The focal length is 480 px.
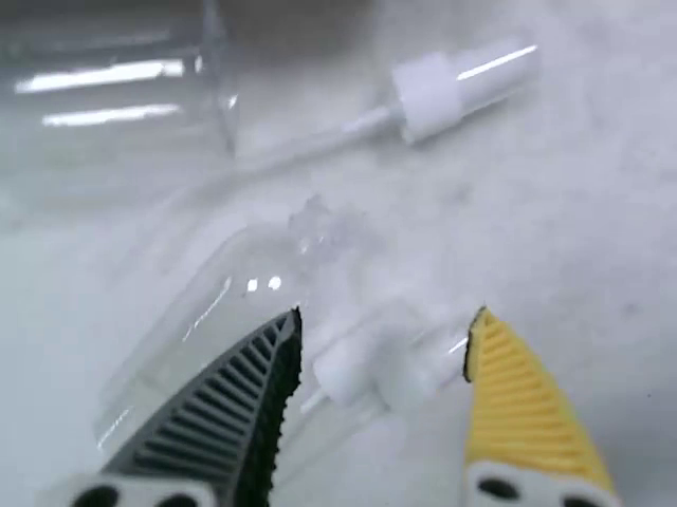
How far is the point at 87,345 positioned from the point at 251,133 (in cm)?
10.7

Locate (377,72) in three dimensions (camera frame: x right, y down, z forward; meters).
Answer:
(0.013, -0.062, 0.162)

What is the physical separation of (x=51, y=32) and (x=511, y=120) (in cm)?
15.7

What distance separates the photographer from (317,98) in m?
0.16

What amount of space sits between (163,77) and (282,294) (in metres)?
0.09

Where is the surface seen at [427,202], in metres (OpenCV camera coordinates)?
(0.033, -0.020, 0.179)

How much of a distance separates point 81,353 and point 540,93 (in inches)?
7.88

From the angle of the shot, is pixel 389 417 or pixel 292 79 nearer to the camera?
pixel 292 79

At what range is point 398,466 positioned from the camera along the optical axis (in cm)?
22.5

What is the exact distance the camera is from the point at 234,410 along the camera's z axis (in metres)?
0.10

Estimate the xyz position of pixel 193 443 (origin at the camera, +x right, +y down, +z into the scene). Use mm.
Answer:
(-26, 34, 86)

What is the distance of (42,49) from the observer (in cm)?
15.4

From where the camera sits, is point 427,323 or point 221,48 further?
point 427,323

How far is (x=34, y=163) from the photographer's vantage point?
16.6 centimetres

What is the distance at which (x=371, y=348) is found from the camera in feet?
0.61

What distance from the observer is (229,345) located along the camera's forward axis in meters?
0.20

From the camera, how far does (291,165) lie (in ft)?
0.56

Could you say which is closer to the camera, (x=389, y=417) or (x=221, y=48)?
(x=221, y=48)

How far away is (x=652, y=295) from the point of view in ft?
0.66

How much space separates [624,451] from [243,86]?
0.773ft

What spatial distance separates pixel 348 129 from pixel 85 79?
0.291 ft
